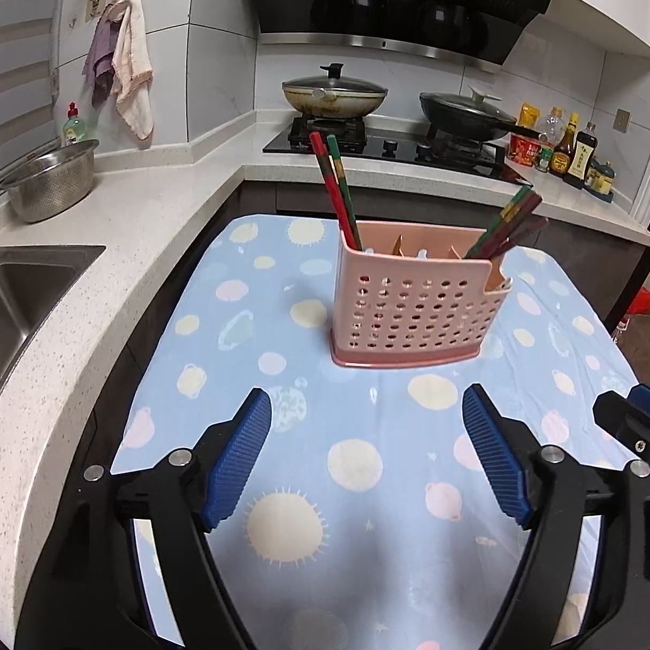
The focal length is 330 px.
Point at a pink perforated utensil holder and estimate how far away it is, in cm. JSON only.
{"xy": [410, 310], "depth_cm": 31.4}
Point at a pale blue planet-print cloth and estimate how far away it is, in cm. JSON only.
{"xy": [368, 533], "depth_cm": 22.1}
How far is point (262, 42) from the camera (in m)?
0.879
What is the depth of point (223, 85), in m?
0.741
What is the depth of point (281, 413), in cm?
29.7
